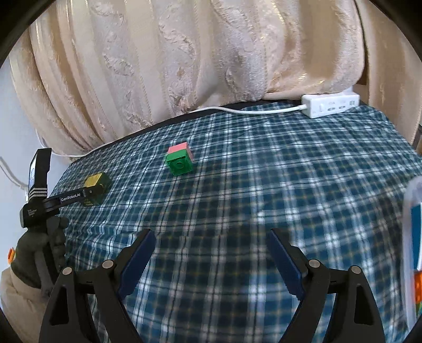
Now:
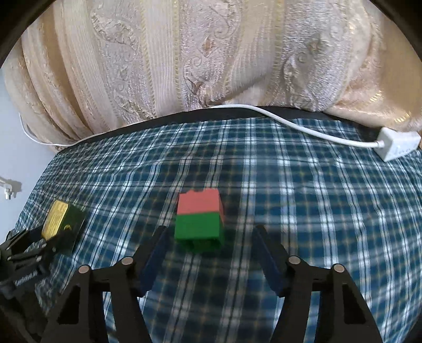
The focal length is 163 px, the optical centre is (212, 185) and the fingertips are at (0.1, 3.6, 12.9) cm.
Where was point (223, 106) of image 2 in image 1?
[196, 110]
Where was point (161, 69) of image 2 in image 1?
[153, 91]
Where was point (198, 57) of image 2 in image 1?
[175, 81]
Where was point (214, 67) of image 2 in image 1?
[186, 85]
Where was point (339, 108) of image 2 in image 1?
[272, 93]
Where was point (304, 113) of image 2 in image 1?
[250, 103]
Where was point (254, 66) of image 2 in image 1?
[208, 81]
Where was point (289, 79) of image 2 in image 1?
[232, 84]
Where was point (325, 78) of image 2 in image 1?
[250, 77]
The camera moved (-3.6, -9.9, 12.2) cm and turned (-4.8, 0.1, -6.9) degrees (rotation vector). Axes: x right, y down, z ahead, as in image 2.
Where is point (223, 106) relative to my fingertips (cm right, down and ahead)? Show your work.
Match in image 1: (196, 110)
Lens distortion: small
With the camera's turn undone = (196, 110) rotated by (4.8, -0.1, 6.9) degrees = (205, 91)
Shift in x = 205 - 223 = -18 px
Pixels from centre = 205 - 212 = -7 px
Depth = (focal length * move right - pixels from centre * move ahead) / shift = (163 * (-3.6) - (-7) * 12.2) / (-18) = (-586.8 - (-85.4)) / (-18) = -501.4 / (-18) = 27.9 cm
Right of the camera ~ 2.1 cm
Down from the camera ~ -14.8 cm
From the fingertips = (right, down, depth) - fingertips = (2.1, -14.8, 27.9) - (0.1, 3.6, 12.9) = (2.0, -18.4, 15.0) cm
Between the fingers? no
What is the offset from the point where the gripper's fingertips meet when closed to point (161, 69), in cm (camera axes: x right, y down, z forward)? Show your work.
Match in image 1: (153, 91)
Lens distortion: too large to triangulate
Depth by eye ~ 21.8 cm
Right of the camera ~ -8.7 cm
Down from the camera ~ -20.1 cm
From the fingertips = (right, down, depth) - fingertips = (-8.7, -20.1, 21.8) - (0.1, 3.6, 12.9) = (-8.8, -23.7, 8.9) cm
Between the fingers? no
